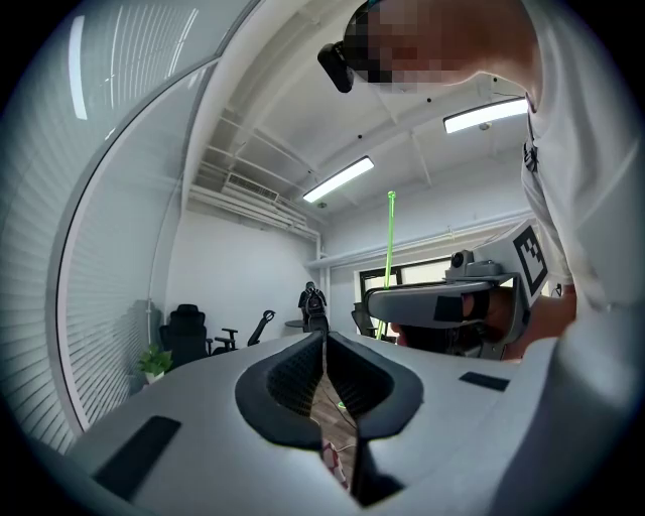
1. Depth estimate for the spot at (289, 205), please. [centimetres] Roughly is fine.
309 centimetres.
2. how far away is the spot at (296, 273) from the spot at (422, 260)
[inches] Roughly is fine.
105 inches.
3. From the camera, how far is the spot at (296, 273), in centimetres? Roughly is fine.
348 centimetres.
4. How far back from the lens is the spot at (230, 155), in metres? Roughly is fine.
1.60 metres.
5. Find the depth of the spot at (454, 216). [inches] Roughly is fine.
82 inches.
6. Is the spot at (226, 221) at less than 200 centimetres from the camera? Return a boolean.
False
